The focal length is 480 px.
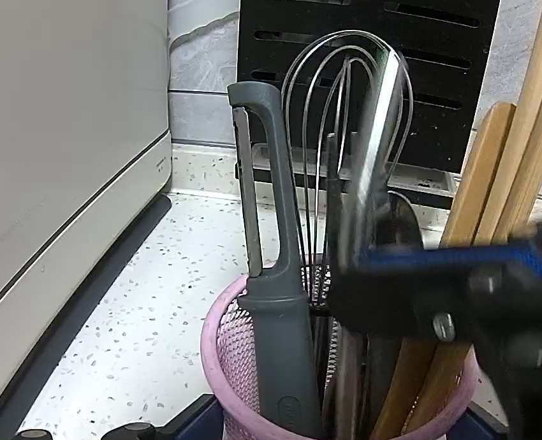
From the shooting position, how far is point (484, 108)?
1.098 feet

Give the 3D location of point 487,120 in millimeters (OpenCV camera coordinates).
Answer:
(61, -31, 125)

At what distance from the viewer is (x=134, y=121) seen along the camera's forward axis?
0.325 m

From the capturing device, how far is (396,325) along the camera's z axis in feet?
0.329

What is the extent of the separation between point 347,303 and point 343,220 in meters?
0.027

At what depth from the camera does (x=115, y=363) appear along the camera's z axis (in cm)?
25.6

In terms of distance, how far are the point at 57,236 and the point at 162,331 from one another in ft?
0.280

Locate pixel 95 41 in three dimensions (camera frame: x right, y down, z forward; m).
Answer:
(-0.104, -0.107, 0.253)

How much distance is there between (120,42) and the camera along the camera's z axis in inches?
11.05

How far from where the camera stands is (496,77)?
32.0 cm

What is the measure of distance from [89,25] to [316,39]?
14.0 centimetres

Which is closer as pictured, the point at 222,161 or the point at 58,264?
the point at 58,264

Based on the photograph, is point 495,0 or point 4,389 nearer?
point 4,389

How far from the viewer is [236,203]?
40.7 cm

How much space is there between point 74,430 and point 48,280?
0.083 meters

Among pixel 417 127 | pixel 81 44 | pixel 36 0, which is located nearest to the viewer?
pixel 36 0

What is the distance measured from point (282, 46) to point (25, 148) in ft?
0.561

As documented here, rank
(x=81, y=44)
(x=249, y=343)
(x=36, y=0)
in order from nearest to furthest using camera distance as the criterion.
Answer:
(x=249, y=343) < (x=36, y=0) < (x=81, y=44)

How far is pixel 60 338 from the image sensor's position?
265 millimetres

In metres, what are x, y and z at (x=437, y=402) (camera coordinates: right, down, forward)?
(0.047, 0.052, 0.122)

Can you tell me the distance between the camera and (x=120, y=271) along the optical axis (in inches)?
12.77

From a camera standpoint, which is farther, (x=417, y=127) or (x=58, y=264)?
(x=417, y=127)

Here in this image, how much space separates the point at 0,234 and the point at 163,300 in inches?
4.96
